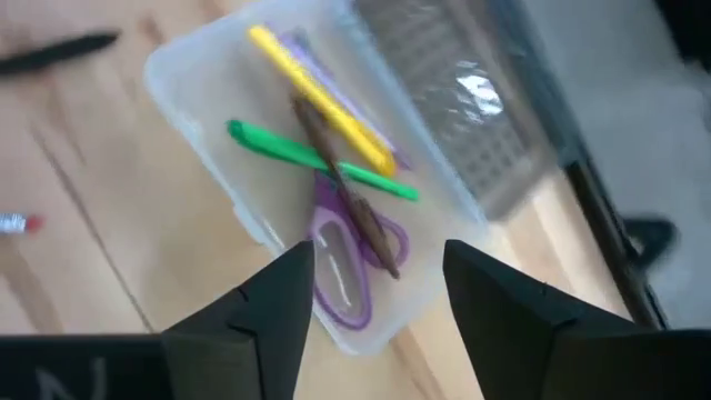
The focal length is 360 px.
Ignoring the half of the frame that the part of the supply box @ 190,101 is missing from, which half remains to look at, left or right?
Left

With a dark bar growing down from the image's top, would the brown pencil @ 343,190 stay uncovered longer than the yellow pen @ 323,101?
Yes

